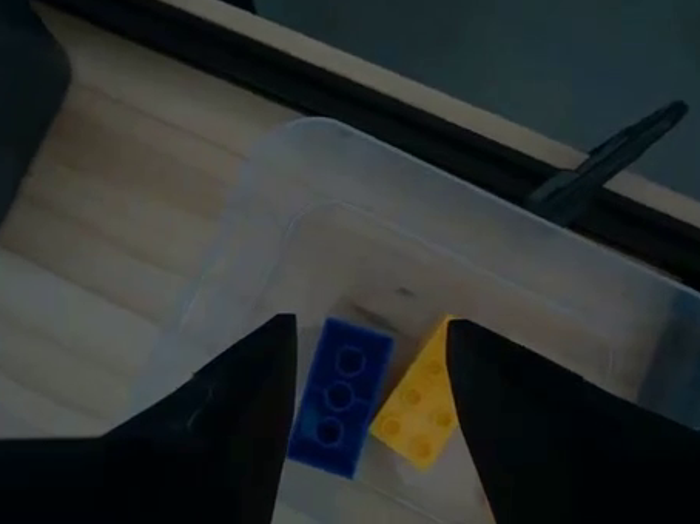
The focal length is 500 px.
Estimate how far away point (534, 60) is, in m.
1.154
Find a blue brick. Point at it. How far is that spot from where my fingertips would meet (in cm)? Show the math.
Where the fingertips would meet: at (379, 335), depth ≈ 10.9 cm
Blue brick: at (350, 359), depth ≈ 22.4 cm
Forward = object depth − fingertip depth = 22.4 − 10.9 = 11.5 cm
Right of the fingertips ≈ -0.1 cm
Down from the fingertips ≈ 3.1 cm
Distance = √(forward² + right² + down²) = √(11.5² + (-0.1)² + 3.1²) = 11.9 cm
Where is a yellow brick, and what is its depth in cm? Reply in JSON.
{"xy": [415, 423], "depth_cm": 22.2}
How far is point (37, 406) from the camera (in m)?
0.252
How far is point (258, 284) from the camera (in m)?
0.257
